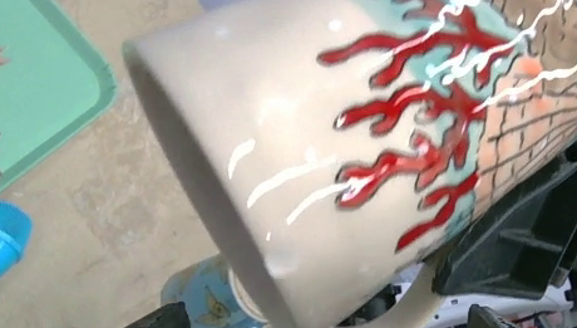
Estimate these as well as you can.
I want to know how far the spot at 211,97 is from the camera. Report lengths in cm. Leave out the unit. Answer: 9.9
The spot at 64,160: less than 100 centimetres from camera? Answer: yes
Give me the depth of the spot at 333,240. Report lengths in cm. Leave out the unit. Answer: 10.9
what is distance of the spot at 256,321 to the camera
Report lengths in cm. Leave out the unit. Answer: 51.5
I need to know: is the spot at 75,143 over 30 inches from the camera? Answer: no
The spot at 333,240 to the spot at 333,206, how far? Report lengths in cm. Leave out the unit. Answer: 0.7
